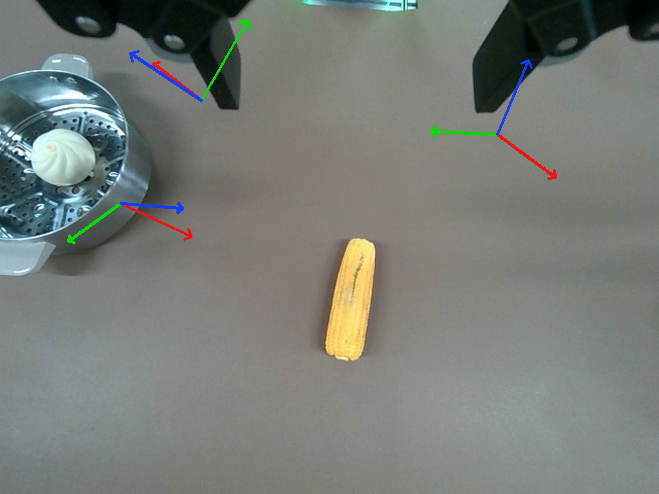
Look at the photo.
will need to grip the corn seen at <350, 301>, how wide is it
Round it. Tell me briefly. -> The corn seen at <350, 301> has a width of 0.05m.
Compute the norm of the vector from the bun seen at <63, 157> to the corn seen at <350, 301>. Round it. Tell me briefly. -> The 3D distance between the bun seen at <63, 157> and the corn seen at <350, 301> comes to 0.43m.
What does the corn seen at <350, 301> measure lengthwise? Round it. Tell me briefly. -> The actual length of the corn seen at <350, 301> is close to 0.15m.
